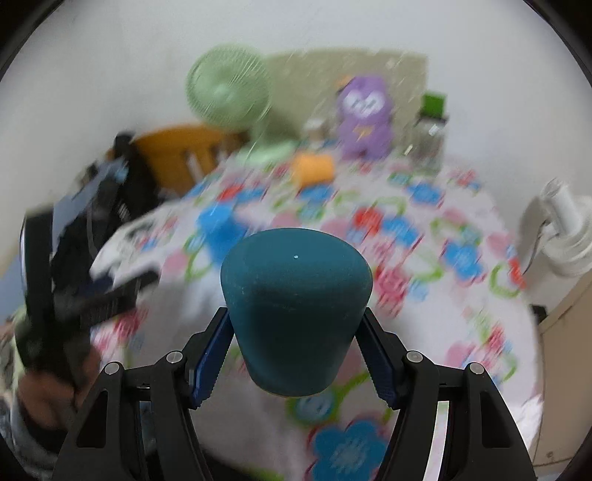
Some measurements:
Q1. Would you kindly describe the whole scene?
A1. Two black gripper fingers hold a rounded cup over a table covered with a bright flower pattern. Further back on the table are a fan, a purple owl-like object, a clear container with a green lid and small blue and orange items. A wooden chair stands behind the table on the left, and a hand near the left edge holds a dark device.

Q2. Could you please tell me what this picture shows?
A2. A gripper is holding a dark teal cup above a table with a colourful floral covering, with several other objects in the background.

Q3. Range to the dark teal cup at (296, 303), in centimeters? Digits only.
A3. 7.7

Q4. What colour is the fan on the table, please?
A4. Light green.

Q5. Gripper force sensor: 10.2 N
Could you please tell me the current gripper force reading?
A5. The gripper force sensor reads 10.2 N.

